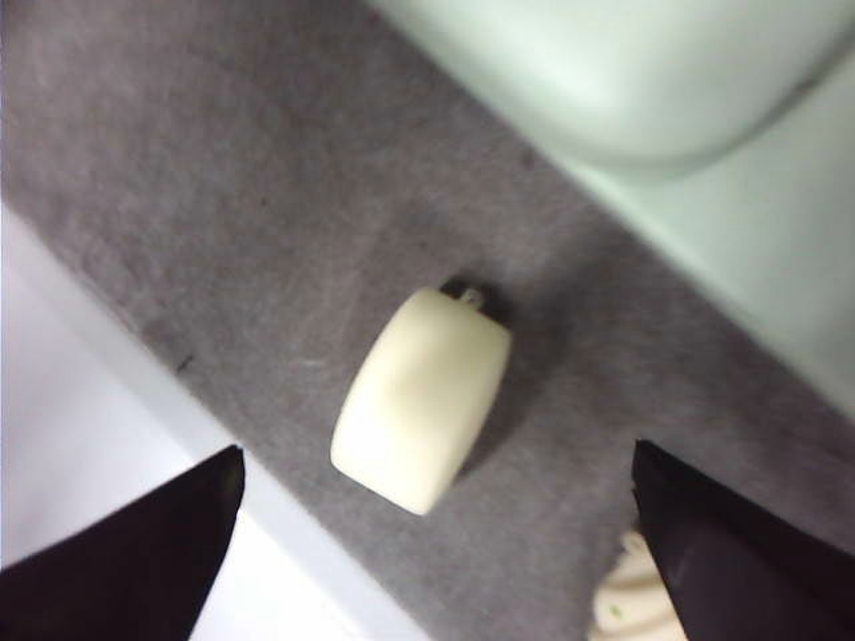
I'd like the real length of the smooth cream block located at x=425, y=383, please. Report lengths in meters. 0.060 m
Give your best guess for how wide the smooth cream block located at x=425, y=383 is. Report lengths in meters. 0.036 m
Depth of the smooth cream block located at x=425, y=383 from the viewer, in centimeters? 15.9 cm
